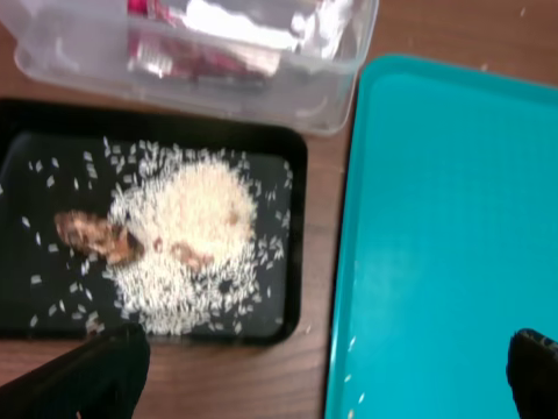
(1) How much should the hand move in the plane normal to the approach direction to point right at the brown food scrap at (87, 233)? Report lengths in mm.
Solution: 185 millimetres left; 69 millimetres down
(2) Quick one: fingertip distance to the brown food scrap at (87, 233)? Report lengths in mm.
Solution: 265 millimetres
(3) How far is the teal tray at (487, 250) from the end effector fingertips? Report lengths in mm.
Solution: 311 millimetres
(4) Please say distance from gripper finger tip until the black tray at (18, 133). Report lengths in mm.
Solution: 370 millimetres
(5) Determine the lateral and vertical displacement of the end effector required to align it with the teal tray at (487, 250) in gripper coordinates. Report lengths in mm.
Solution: 153 millimetres right; 124 millimetres down
